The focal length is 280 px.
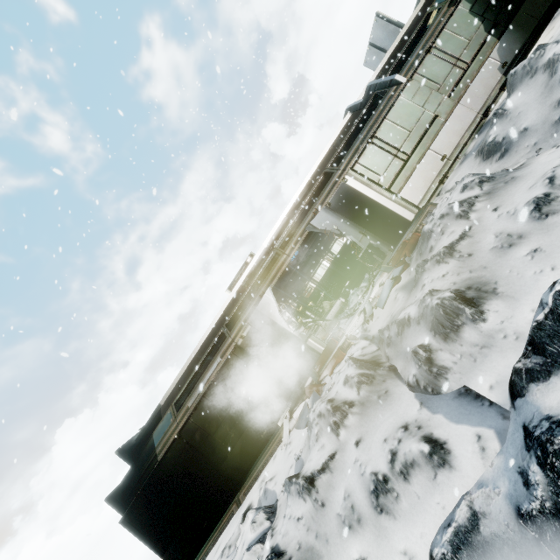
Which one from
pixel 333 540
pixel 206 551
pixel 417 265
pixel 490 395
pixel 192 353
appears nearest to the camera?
pixel 490 395

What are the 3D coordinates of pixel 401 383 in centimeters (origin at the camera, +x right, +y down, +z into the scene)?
(214, 183, 494)

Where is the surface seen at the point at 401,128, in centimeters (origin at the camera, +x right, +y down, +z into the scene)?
(405, -508, 937)

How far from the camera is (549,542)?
2.29m

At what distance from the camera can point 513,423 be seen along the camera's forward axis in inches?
122

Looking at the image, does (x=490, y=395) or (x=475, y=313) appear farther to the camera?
(x=475, y=313)

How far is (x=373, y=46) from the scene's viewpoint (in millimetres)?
17453

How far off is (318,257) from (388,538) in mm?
15030

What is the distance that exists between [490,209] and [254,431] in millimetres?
8926

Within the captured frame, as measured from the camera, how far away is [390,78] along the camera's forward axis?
32.6 feet

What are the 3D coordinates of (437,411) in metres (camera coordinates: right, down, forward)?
(2.23, 1.87, 3.98)

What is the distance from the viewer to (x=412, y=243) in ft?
24.7

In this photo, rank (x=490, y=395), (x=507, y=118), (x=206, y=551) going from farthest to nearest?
(x=206, y=551), (x=507, y=118), (x=490, y=395)

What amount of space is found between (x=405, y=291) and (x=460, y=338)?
2614 millimetres

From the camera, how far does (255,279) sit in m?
11.2

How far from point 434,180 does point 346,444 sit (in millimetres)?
8443

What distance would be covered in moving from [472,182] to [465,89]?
5.63m

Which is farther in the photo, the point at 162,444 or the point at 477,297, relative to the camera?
the point at 162,444

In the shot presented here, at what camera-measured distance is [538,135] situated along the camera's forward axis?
5871 millimetres

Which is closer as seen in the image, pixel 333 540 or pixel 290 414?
pixel 333 540

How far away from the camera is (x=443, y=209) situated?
613 centimetres

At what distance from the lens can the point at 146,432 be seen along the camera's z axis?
12.4 meters

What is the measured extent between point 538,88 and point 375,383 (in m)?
7.47
